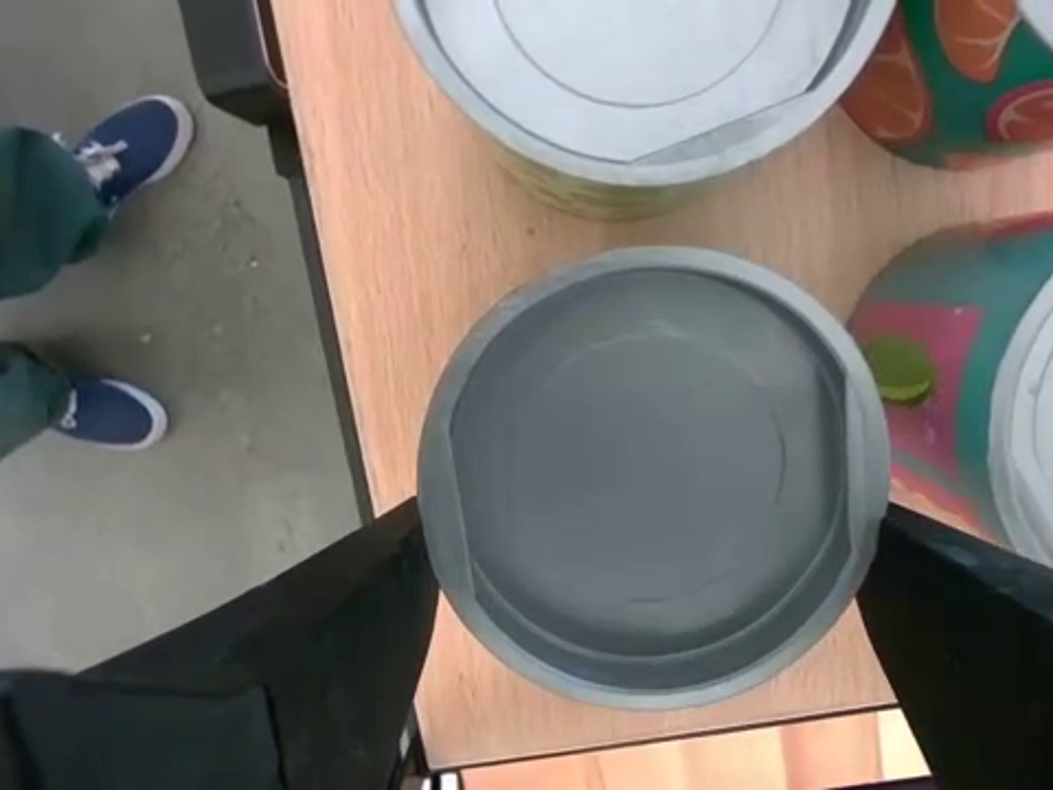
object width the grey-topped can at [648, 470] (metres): 0.063
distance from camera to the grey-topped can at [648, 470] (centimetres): 10.1
